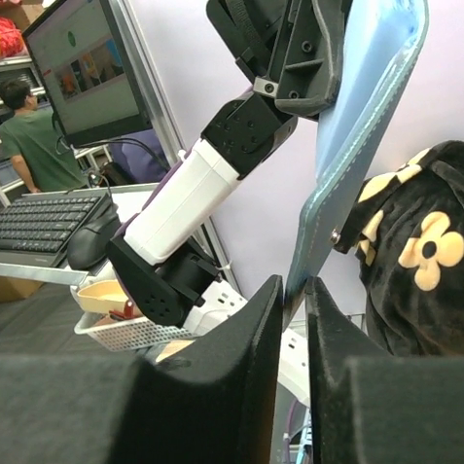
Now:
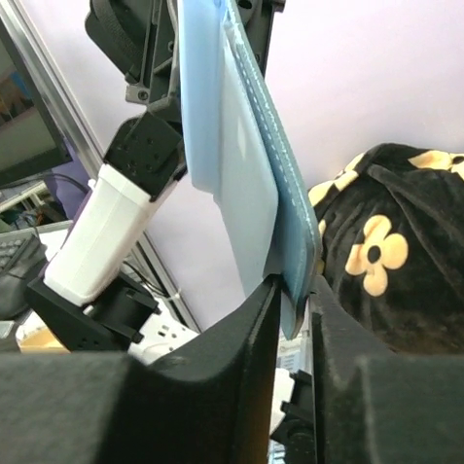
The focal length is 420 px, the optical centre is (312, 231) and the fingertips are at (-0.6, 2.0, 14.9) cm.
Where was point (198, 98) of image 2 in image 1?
[351, 111]
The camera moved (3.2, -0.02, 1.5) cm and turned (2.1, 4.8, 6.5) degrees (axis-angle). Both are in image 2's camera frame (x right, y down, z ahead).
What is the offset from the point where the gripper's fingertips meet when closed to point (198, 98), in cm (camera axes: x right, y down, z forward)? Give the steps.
Same point in image 1: (351, 111)
Lens distortion: small
Corrected for the turn = (351, 111) rotated by (-2.1, -4.8, -6.5) degrees = (303, 126)
Disparity in x = 303 - 198 = 105 px
Pixels from centre = 303 - 312 = -9 px
Depth = (focal length · move right - pixels from centre · move ahead) / disparity = (420 · 3.2 - (-9) · 1.5) / 105 = (1344 - (-13.5)) / 105 = 1357.5 / 105 = 12.9 cm
Right of the camera = (x - centre x) · depth / focal length = (198 - 312) · 12.9 / 420 = -3.5 cm
Down from the camera = (y - centre y) · depth / focal length = (98 - 231) · 12.9 / 420 = -4.1 cm
From the fingertips = (right, down, depth) - fingertips = (-3.5, -4.1, 12.9) - (-0.6, 2.0, 14.9) = (-2.9, -6.1, -2.0) cm
Is that point where the fingertips would close? no
